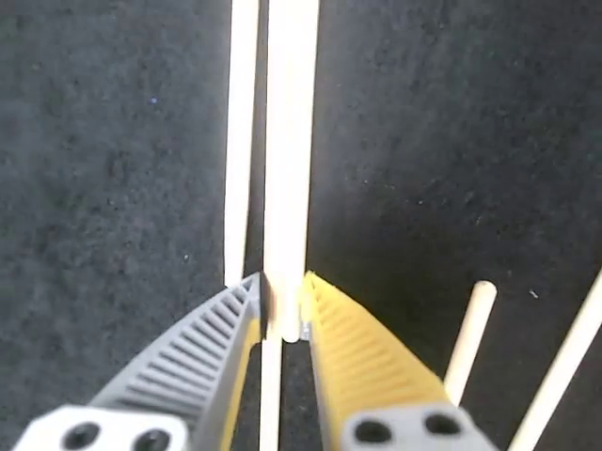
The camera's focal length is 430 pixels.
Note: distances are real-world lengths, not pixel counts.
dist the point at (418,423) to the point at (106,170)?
Approx. 85 millimeters
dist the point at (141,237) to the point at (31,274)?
Approx. 32 millimeters
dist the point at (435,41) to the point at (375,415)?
Approx. 77 millimeters
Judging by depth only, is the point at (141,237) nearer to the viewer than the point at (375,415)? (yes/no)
No
